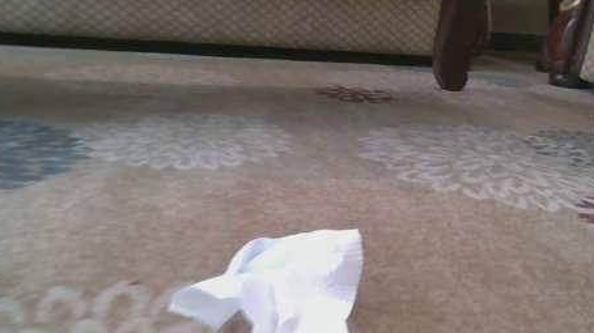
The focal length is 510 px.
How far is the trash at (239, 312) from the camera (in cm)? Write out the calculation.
Actual span: about 12.1 cm
Endpoints: (170, 311), (349, 316)
Apparent span = sqrt((349 - 170)^2 + (316 - 311)^2) = 179 px
Distance = focal length * actual span / apparent span = 510 * 12.1 / 179 = 34.5 cm
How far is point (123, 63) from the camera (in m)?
1.44
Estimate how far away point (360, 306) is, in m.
0.41
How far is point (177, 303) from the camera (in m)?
0.32
